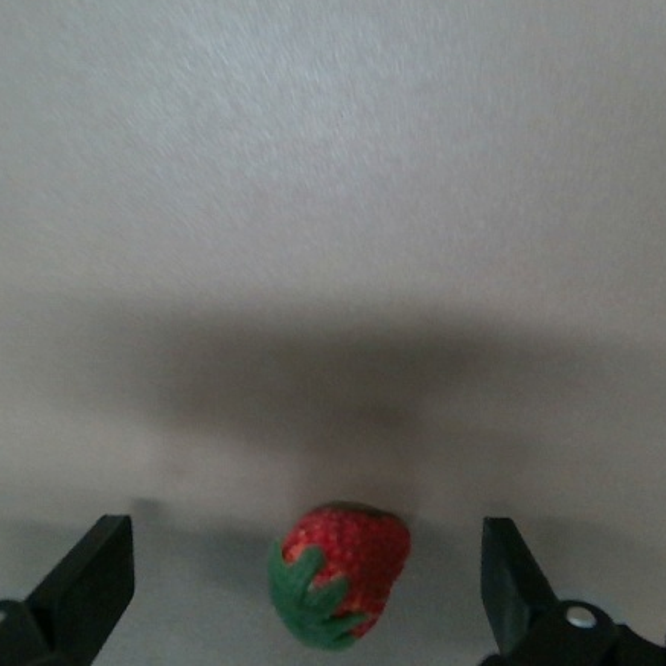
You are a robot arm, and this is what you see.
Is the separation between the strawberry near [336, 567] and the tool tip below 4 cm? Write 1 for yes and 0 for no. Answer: 1
